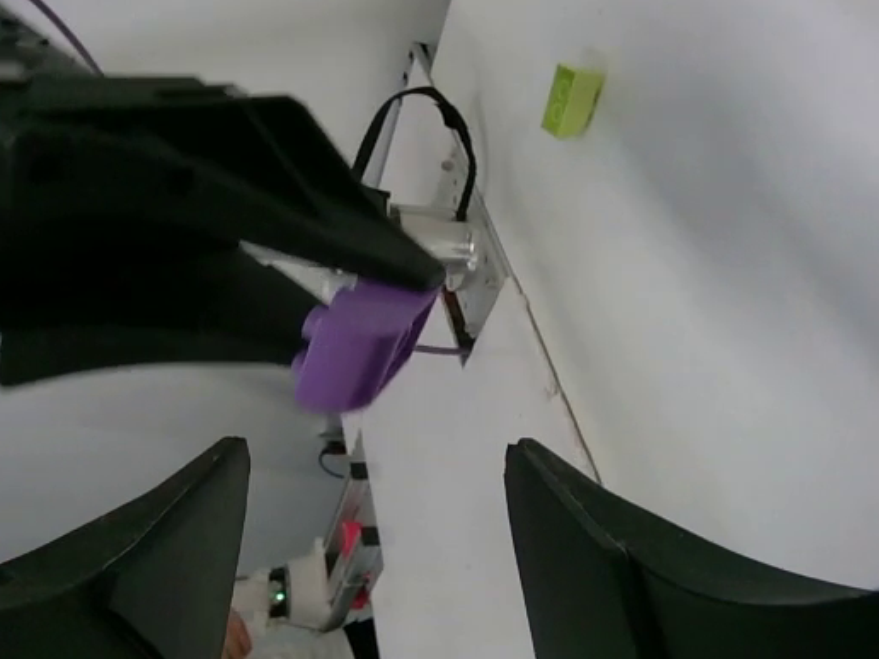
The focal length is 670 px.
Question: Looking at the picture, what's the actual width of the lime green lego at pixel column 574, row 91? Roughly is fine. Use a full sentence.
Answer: The physical width of the lime green lego at pixel column 574, row 91 comes out to 3 centimetres.

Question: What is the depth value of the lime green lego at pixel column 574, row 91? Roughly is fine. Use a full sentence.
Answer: The lime green lego at pixel column 574, row 91 is at a depth of 46 centimetres.

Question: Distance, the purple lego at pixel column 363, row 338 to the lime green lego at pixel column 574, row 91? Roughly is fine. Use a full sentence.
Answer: The estimated distance from the lime green lego at pixel column 574, row 91 to the purple lego at pixel column 363, row 338 is 36 centimetres.

